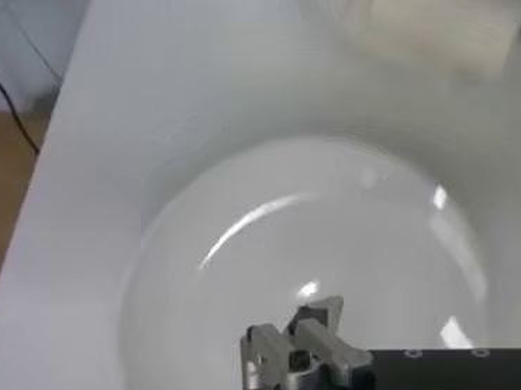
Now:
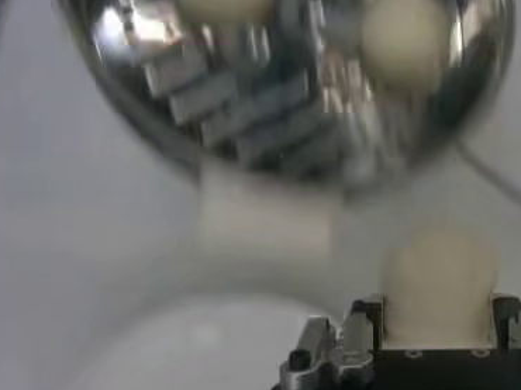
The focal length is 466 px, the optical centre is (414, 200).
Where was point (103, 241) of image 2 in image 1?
[230, 61]
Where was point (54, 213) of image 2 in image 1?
[187, 22]
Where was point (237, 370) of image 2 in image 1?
[344, 225]
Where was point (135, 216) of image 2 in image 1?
[265, 42]
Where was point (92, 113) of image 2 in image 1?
out of view
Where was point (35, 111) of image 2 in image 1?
out of view
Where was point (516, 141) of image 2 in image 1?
out of view
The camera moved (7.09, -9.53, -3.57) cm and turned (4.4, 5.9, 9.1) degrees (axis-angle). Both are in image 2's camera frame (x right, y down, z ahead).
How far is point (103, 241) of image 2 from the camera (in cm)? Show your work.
In image 1: (230, 61)
Lens distortion: small
Corrected for the turn = (230, 61) rotated by (-4.4, -5.9, -9.1) degrees = (158, 129)
Parallax in y = 129 - 241 = -112 px
Pixels from centre = 129 - 200 = -71 px
Depth = (focal length * move down - pixels from centre * move ahead) / parallax = (466 * (-9.53) - (-71) * (-3.57)) / (-112) = (-4440.98 - 253.47) / (-112) = -4694.45 / (-112) = 41.9 cm
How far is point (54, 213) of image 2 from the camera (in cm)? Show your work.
In image 1: (187, 22)
Lens distortion: too large to triangulate
Depth ~ 40.2 cm
